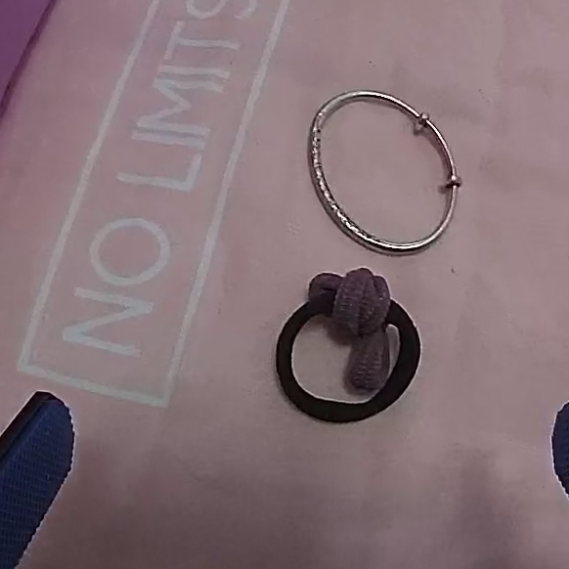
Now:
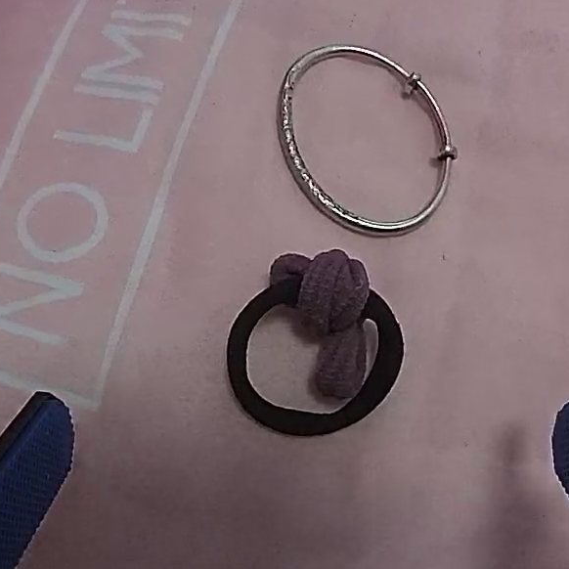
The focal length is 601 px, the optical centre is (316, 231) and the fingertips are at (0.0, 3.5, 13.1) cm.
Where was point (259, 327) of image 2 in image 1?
[301, 334]
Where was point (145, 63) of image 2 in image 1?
[192, 112]
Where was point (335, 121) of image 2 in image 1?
[358, 157]
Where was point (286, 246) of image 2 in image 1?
[321, 267]
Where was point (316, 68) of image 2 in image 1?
[339, 112]
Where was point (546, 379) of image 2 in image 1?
[547, 378]
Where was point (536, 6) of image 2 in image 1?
[531, 44]
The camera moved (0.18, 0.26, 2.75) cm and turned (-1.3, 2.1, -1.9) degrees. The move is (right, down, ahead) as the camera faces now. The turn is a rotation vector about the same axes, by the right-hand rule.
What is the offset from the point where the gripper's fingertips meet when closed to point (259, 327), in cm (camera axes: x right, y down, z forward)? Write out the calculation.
Same point in image 1: (301, 334)
Lens distortion: small
Without the rotation = (301, 334) rotated by (1.3, -2.1, 1.9) degrees = (276, 319)
Parallax in x = 276 - 259 = 17 px
Pixels from centre = 276 - 316 = -40 px
Depth = (focal length × move right - pixels from centre × move ahead) / parallax = (601 × 0.18 - (-40) × 2.75) / 17 = (108.18 - (-110)) / 17 = 218.18 / 17 = 12.8 cm
Right of the camera = (x - centre x) × depth / focal length = (259 - 316) × 12.8 / 601 = -1.2 cm
Down from the camera = (y - centre y) × depth / focal length = (327 - 231) × 12.8 / 601 = 2.0 cm
Offset = (right, down, depth) - fingertips = (-1.2, 2.0, 12.8) - (0.0, 3.5, 13.1) = (-1.2, -1.5, -0.3) cm
Would the fingertips close on that exact spot? maybe
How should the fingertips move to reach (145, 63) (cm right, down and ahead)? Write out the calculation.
Same point in image 1: (192, 112)
Lens distortion: too large to triangulate
Depth by eye ≈ 15.1 cm
Right of the camera ≈ -4.6 cm
Down from the camera ≈ -4.5 cm
Offset = (right, down, depth) - fingertips = (-4.6, -4.5, 15.1) - (0.0, 3.5, 13.1) = (-4.6, -8.0, 2.0) cm
Would the fingertips close on that exact spot? no
